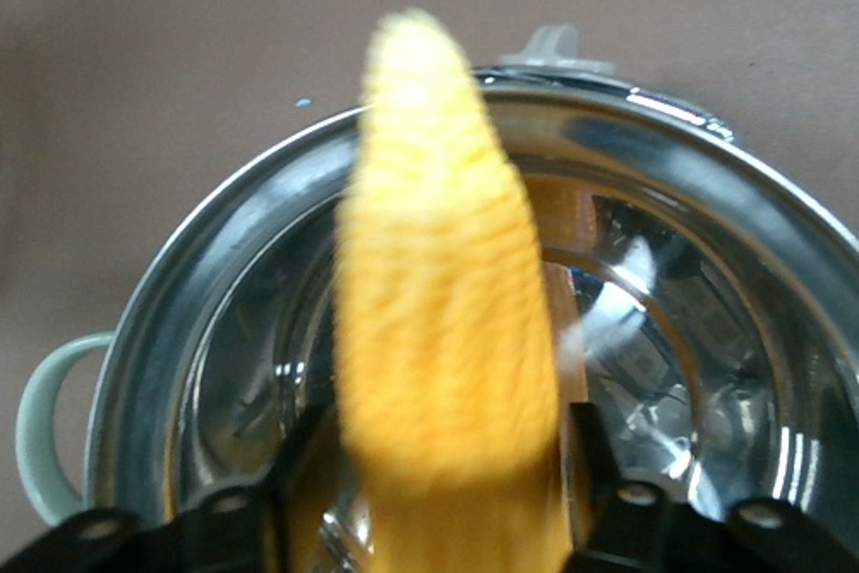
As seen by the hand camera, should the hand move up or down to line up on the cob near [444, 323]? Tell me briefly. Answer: Move the hand up.
